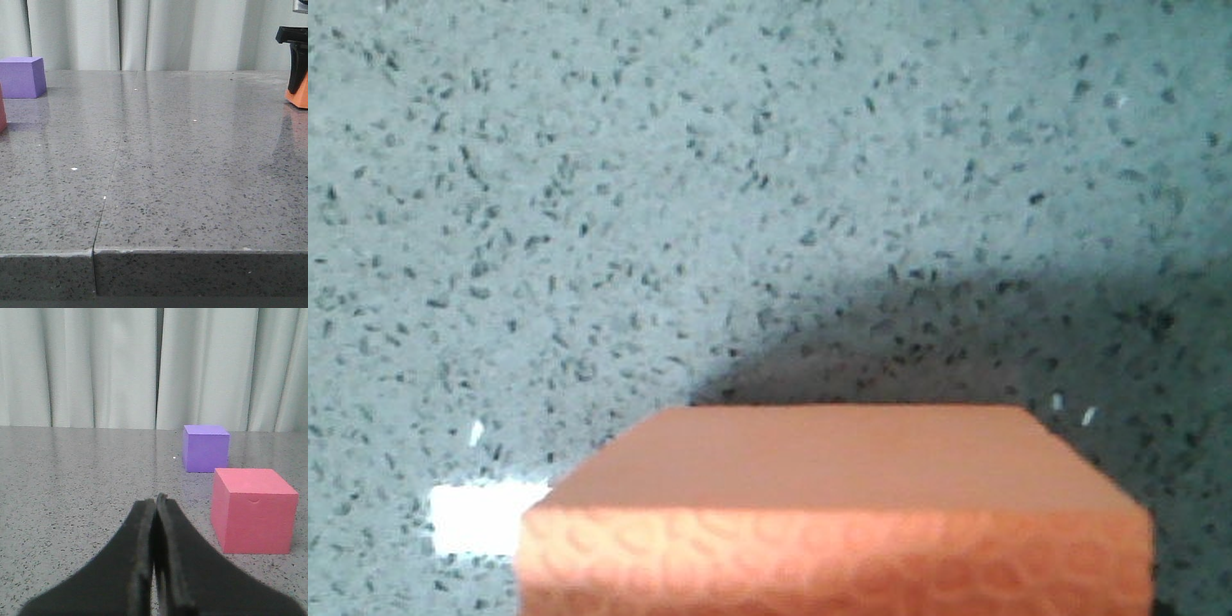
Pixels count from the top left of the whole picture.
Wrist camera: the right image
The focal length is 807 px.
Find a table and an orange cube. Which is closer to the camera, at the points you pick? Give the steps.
Table: pixel (714, 198), depth ≈ 13.5 cm
Orange cube: pixel (839, 604), depth ≈ 7.4 cm
Comparison: 7.4 < 13.5
Answer: orange cube
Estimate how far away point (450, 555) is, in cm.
14.7
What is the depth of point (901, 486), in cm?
8.2
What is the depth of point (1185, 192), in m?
0.128
